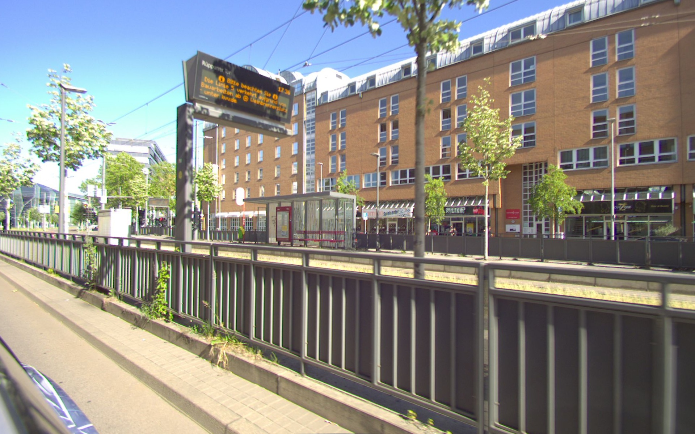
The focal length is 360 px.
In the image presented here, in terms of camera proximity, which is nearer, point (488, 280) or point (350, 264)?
point (488, 280)

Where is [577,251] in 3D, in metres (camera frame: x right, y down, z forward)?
(7.76, 1.14, 11.91)

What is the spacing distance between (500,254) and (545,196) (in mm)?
13069

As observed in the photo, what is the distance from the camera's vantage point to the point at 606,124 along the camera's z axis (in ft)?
95.5

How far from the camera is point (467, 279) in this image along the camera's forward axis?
32.8 feet

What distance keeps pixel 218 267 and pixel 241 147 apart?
51277 mm

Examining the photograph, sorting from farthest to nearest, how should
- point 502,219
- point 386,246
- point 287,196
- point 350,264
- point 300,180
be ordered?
point 300,180 > point 502,219 > point 287,196 > point 386,246 > point 350,264

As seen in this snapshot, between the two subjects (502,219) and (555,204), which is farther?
(502,219)

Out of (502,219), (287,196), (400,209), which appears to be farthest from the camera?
(400,209)

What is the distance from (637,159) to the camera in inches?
1035

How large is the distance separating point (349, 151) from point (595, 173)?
83.7 ft

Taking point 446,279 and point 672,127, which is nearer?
point 446,279

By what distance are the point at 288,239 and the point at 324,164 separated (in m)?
27.4

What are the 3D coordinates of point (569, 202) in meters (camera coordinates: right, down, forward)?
(14.98, -0.84, 23.74)

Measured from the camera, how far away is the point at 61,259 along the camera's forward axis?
26.5 ft

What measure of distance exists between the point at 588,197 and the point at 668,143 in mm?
7430

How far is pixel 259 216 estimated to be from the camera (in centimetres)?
5601

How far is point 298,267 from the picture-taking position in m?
13.2

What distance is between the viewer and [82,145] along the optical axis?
10.4 meters

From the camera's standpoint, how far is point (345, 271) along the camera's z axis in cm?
1216

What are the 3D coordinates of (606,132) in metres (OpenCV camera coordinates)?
(21.33, -6.52, 29.08)

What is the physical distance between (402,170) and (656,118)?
21.0m

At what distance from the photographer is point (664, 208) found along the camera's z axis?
24.7 m
